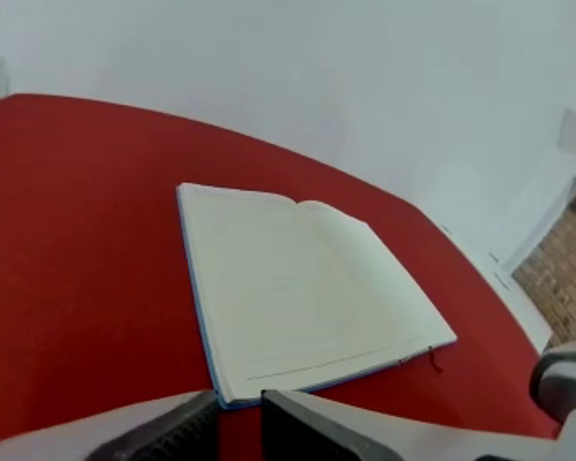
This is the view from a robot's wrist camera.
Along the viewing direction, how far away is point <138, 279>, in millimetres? 129 millimetres.
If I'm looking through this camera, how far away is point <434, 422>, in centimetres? 14.6 centimetres.
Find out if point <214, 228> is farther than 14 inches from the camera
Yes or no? No.
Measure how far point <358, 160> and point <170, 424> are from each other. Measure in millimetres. 738 millimetres.
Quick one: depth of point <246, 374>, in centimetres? 11.1 centimetres.
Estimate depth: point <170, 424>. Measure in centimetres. 5.8 centimetres.
